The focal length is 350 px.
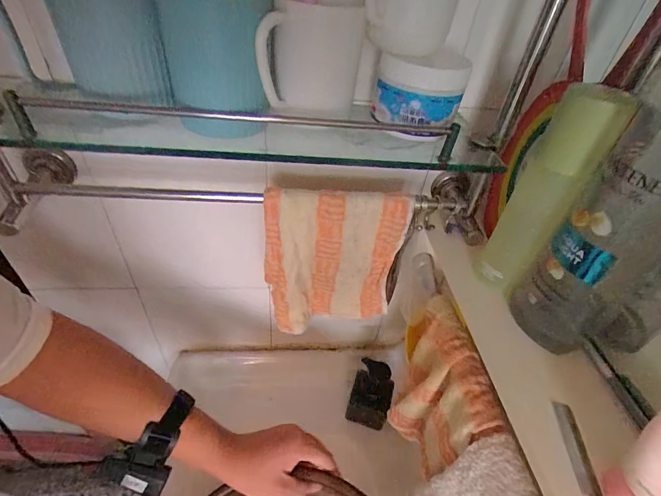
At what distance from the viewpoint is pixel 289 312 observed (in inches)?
17.56

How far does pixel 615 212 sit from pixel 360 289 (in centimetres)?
27.9

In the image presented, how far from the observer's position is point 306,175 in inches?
16.60

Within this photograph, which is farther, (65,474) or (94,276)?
(65,474)

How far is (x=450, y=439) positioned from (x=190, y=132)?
372 millimetres

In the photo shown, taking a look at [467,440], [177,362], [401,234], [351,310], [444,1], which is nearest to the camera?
[444,1]

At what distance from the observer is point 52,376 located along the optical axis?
0.34 m

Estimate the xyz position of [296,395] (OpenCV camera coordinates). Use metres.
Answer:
(-0.061, 0.266, 0.633)

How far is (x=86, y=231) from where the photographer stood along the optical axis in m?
0.46

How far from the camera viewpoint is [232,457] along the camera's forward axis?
1.294 ft

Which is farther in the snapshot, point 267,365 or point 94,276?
point 267,365

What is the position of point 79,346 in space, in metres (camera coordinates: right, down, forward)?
(-0.255, 0.099, 0.356)

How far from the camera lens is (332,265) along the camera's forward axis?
425 mm

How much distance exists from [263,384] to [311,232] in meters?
0.38

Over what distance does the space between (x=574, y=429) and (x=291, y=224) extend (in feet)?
0.96

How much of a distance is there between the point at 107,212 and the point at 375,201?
340 millimetres

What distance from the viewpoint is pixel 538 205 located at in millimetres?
278

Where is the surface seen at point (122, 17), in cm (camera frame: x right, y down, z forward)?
(-15.4, -17.1, 26.0)

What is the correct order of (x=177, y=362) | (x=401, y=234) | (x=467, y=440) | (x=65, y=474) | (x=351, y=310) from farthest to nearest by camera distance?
(x=65, y=474) > (x=177, y=362) > (x=351, y=310) > (x=401, y=234) > (x=467, y=440)

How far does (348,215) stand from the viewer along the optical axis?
1.241 feet

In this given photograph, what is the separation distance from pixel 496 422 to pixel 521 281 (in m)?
0.13

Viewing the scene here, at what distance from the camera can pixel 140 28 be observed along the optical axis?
0.27m

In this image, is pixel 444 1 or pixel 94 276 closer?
pixel 444 1
